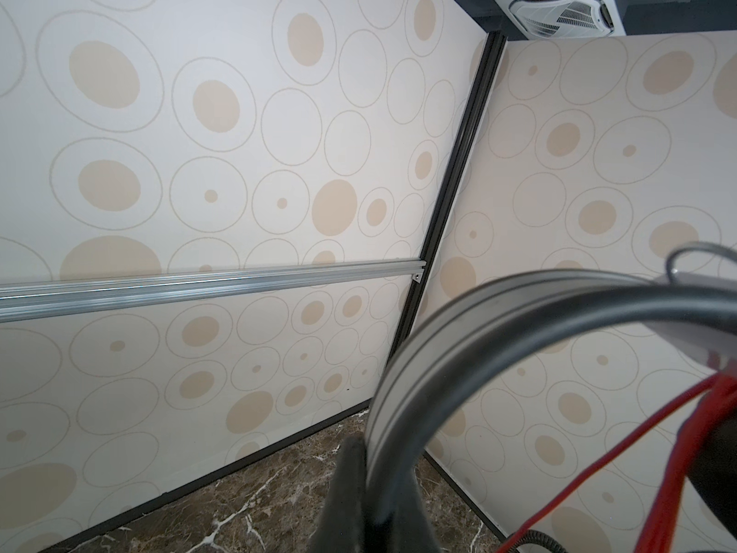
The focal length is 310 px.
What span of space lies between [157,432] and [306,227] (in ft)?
1.437

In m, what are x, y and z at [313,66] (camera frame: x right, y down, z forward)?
(-0.082, -0.296, 0.468)

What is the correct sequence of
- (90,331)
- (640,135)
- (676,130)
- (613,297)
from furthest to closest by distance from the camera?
(640,135) → (676,130) → (90,331) → (613,297)

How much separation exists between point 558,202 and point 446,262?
0.944 feet

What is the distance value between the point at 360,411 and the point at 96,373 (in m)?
0.634

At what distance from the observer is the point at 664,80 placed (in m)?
0.489

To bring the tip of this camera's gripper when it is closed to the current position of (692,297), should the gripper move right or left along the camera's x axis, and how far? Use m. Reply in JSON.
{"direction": "right", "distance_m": 0.064}

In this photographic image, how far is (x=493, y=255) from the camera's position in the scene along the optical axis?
72.1 centimetres

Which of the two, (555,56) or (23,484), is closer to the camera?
(23,484)

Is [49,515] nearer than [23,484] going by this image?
No

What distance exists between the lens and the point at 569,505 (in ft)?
2.085

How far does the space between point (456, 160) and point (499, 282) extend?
74.2 centimetres

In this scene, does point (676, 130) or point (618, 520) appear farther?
point (618, 520)

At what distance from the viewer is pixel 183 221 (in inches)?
17.49

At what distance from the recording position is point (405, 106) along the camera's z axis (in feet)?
1.986

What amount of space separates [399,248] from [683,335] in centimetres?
70.5

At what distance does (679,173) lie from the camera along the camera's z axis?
0.486m

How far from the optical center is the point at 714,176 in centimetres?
45.8

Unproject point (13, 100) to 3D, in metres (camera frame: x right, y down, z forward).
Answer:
(-0.347, -0.161, 0.305)

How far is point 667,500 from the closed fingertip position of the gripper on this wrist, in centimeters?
11.8

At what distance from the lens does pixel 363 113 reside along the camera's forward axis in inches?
21.77

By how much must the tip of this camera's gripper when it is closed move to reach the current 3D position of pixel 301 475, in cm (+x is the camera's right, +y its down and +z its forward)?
(-15.0, 36.4, 59.8)

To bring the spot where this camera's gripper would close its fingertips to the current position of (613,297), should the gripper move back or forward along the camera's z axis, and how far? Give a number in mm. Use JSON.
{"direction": "back", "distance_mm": 34}

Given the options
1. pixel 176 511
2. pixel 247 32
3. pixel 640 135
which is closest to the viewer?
pixel 247 32

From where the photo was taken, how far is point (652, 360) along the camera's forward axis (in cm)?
52.4

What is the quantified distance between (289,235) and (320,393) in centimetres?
43.9

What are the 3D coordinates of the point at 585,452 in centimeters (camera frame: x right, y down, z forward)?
(43.0, 32.5, 60.9)
